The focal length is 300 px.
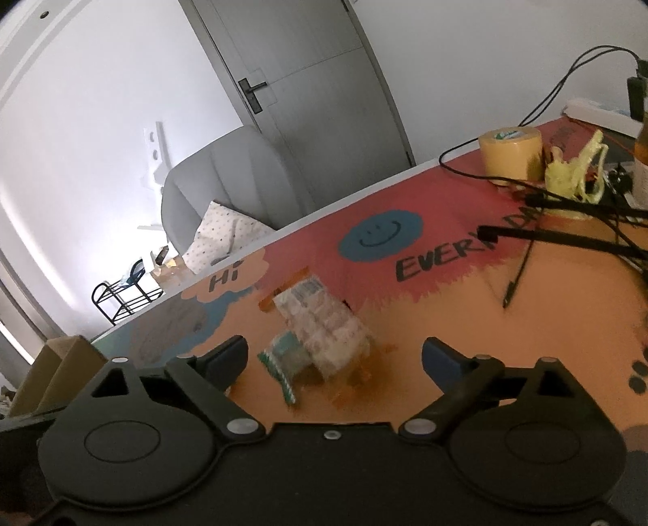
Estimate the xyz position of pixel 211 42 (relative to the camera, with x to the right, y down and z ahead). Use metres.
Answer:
(-0.701, -1.298, 1.281)

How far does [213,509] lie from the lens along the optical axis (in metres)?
0.03

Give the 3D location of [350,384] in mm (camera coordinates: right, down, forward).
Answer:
(10, 68, 167)

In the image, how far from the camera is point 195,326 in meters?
0.34

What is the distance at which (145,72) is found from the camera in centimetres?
128.3

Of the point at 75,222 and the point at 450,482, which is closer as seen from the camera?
the point at 450,482

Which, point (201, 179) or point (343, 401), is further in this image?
point (201, 179)

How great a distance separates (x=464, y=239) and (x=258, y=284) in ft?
0.76

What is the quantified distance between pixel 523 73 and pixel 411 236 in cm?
70.3

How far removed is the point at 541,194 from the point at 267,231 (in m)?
0.83

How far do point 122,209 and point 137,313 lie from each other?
1.68m

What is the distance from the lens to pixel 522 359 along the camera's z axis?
15.2 centimetres

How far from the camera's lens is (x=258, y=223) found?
94.7 cm

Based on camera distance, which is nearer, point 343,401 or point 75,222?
point 343,401

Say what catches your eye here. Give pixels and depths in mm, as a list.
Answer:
- green-edged packet [284, 359]: 216 mm
- cracker pack [324, 323]: 189 mm
- yellow wrapper [574, 169]: 200 mm
- yellow tape roll [510, 151]: 266 mm

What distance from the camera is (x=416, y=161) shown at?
5.924 ft

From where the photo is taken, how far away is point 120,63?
3.932 ft

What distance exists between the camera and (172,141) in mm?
1543
